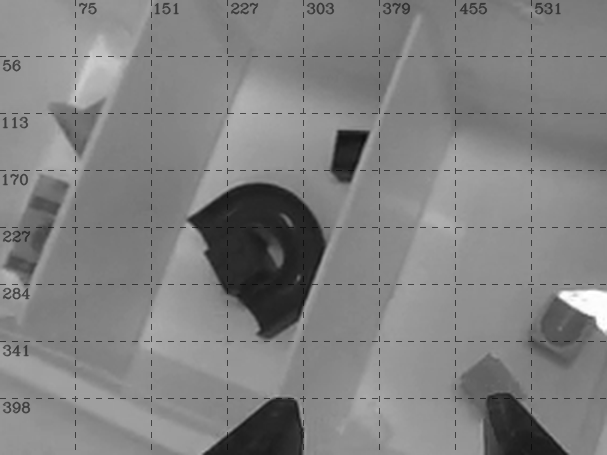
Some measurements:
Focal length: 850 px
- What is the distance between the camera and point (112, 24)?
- 36.2 cm
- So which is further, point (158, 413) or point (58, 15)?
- point (58, 15)
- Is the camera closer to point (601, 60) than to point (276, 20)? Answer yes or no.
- yes
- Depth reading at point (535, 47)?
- 23.3 cm
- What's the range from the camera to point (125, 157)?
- 28.4 cm
